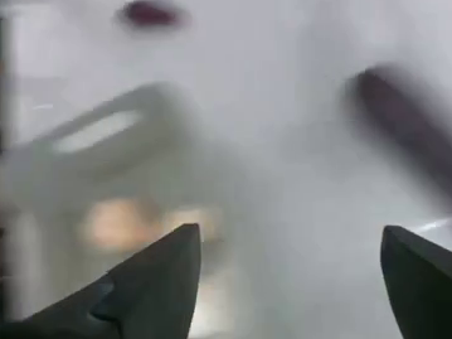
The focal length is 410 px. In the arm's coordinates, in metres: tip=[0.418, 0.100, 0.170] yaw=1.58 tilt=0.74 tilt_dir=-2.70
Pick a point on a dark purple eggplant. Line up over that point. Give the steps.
Dark purple eggplant: pixel (418, 132)
Spot straight below the gripper: (369, 273)
Error right in the picture ≈ 0.039 m
Error up in the picture ≈ 0.080 m
Picture right, in the arm's axes = (cos(yaw), sin(yaw)) = (cos(1.58), sin(1.58)) = (-0.009, 1.000)
Picture up, in the arm's axes = (-sin(yaw), cos(yaw)) = (-1.000, -0.009)
Move = error right × picture right + error up × picture up = 0.039 × (-0.009, 1.000) + 0.080 × (-1.000, -0.009) = (-0.080, 0.038) m
Target = tip + move = (0.418, 0.100) + (-0.080, 0.038) = (0.338, 0.138) m
Length of the move = √((-0.080)² + 0.038²) = 0.089 m
Lined up to begin with (within 0.02 m)? 0.089 ≥ 0.02, so no
